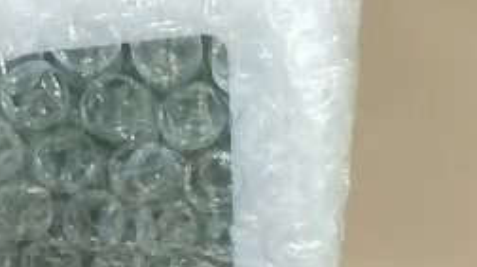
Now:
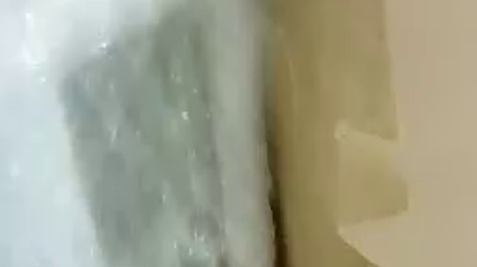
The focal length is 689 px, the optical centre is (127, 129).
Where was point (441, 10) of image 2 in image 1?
out of view
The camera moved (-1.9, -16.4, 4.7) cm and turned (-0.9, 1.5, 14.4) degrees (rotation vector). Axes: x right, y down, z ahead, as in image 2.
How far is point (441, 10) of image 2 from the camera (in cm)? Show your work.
In image 1: out of view, so can't triangulate
Depth ≈ 19.6 cm
